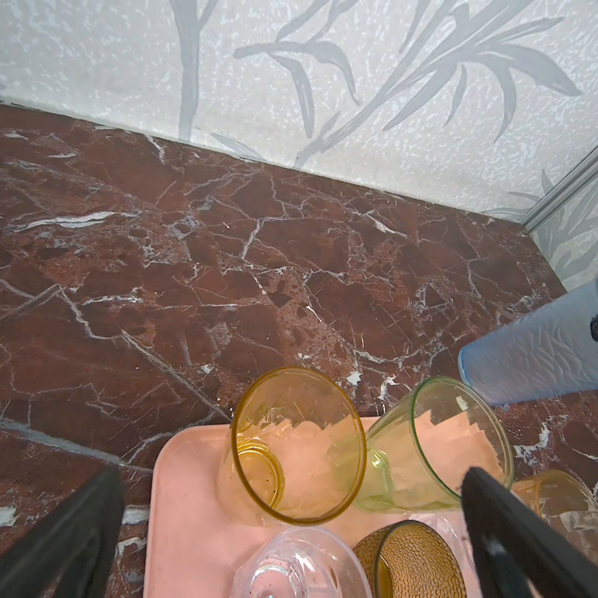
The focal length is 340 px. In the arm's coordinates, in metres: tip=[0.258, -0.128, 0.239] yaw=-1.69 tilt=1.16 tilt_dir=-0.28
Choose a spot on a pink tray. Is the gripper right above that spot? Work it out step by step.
Pink tray: at (199, 546)
Where the gripper would land: (190, 551)
Offset right in the picture: about 0.007 m
Offset up in the picture: about 0.003 m
Picture right, in the arm's axes = (cos(yaw), sin(yaw)) = (cos(-1.69), sin(-1.69)) = (-0.119, -0.993)
Picture up, in the arm's axes = (-sin(yaw), cos(yaw)) = (0.993, -0.119)
Move = offset right * picture right + offset up * picture up = 0.007 * (-0.119, -0.993) + 0.003 * (0.993, -0.119) = (0.002, -0.007) m
Target = tip + move = (0.258, -0.128) + (0.002, -0.007) = (0.260, -0.135) m
Length of the move = sqrt(0.002^2 + (-0.007)^2) = 0.007 m
Lined up (within 0.02 m)? 0.007 < 0.02, so yes
